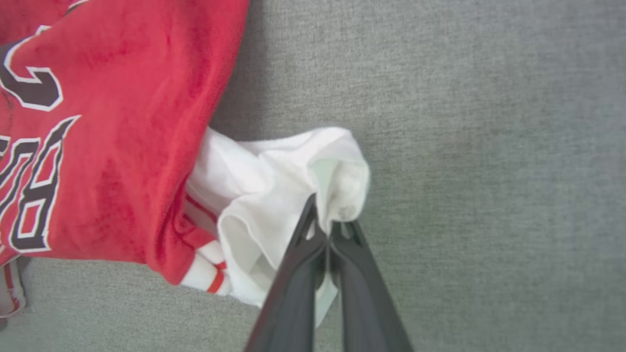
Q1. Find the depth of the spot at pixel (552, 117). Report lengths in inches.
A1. The camera sees the spot at pixel (552, 117) at a depth of 4.5 in.

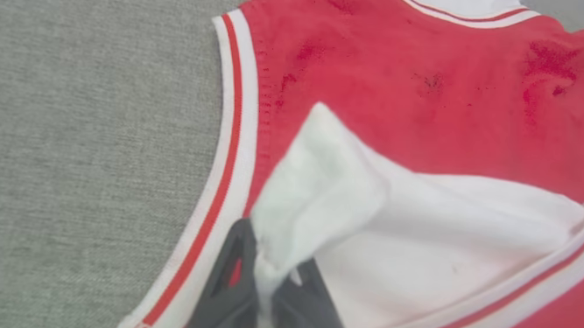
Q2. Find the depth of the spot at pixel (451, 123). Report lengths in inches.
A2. The camera sees the spot at pixel (451, 123) at a depth of 8.3 in.

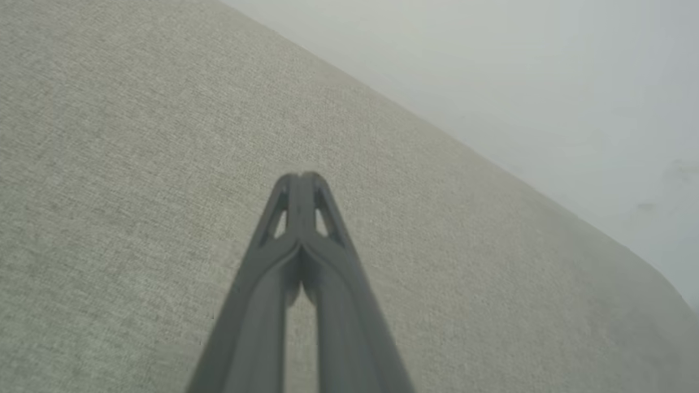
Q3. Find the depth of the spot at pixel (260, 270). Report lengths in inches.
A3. The camera sees the spot at pixel (260, 270) at a depth of 2.9 in.

